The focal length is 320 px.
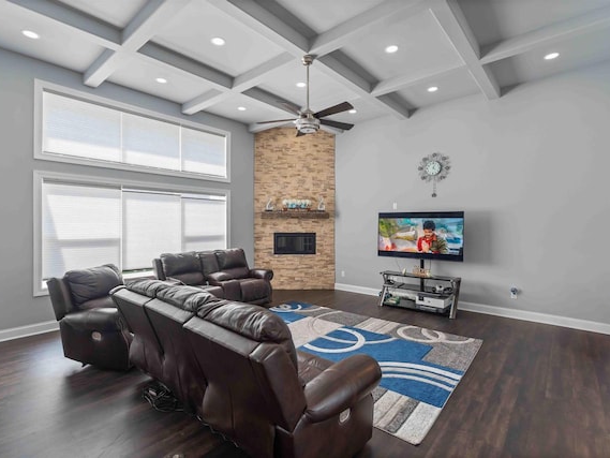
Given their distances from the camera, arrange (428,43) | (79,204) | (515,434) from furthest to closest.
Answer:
(79,204)
(428,43)
(515,434)

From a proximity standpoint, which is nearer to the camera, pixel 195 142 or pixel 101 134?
pixel 101 134

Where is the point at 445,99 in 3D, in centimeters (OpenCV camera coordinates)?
(240, -222, 551)

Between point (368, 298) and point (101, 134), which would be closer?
point (101, 134)

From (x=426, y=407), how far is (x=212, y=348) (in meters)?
1.81

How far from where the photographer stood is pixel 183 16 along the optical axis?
3.29 metres

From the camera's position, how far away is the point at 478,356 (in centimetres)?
347

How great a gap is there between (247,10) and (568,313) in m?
5.55

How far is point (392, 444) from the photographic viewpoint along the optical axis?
6.81 feet

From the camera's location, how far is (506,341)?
3.94m

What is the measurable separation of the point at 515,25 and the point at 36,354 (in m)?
6.27

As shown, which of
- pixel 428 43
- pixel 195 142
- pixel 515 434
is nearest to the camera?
pixel 515 434

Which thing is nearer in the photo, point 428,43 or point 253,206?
point 428,43

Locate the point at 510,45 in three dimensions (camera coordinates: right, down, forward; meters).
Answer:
(2.33, -2.08, 3.68)

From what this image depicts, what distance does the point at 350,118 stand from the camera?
6405mm

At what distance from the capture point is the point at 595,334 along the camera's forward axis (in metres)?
4.25

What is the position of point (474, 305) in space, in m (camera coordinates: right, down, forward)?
(2.77, 1.25, 5.29)

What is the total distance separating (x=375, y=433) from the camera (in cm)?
218

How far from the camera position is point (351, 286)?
6770 millimetres

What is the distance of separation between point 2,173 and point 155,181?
78.1 inches

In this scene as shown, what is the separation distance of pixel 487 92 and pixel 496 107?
40 cm

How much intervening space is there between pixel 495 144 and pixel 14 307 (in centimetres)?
717

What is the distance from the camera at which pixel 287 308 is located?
17.4ft
